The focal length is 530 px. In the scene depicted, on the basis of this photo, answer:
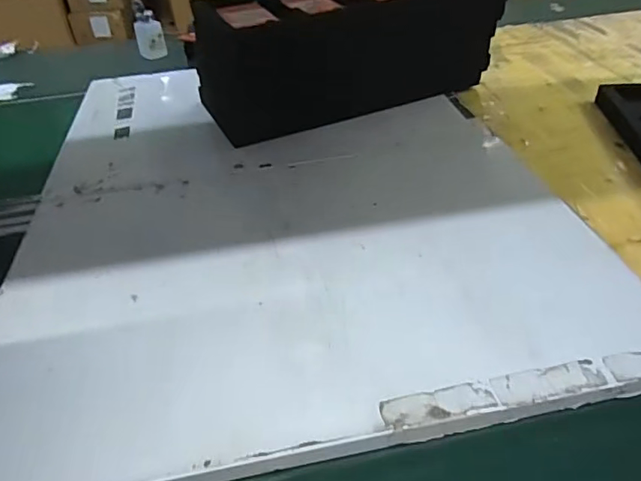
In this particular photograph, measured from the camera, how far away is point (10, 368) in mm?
521

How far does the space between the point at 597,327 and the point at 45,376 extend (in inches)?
21.04

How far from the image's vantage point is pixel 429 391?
1.541 ft

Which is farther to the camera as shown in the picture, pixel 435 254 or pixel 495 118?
pixel 495 118

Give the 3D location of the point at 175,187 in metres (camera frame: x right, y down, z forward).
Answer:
(-0.206, -0.075, 0.765)

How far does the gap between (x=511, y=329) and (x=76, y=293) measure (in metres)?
0.469

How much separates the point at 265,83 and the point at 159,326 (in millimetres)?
450

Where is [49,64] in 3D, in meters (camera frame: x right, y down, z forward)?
(-0.680, -0.441, 1.351)

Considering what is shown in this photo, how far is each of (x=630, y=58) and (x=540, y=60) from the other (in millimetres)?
179

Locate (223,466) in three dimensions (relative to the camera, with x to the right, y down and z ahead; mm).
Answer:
(-79, 182, 433)

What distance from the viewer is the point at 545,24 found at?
1.280m

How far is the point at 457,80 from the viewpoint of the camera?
96.8 cm

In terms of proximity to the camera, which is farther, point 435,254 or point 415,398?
point 435,254

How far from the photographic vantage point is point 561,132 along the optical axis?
854 millimetres

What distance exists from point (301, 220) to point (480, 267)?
237mm

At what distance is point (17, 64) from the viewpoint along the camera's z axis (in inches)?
52.22

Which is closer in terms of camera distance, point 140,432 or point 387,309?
point 140,432

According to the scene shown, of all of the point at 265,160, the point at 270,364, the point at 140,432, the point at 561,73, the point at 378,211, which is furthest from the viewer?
the point at 561,73

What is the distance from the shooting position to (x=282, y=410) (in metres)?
0.469

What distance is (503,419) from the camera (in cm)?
45.2

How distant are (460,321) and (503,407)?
0.331 feet

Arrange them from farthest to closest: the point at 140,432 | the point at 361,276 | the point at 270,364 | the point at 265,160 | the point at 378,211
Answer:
the point at 265,160 → the point at 378,211 → the point at 361,276 → the point at 270,364 → the point at 140,432

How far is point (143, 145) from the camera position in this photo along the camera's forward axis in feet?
2.904
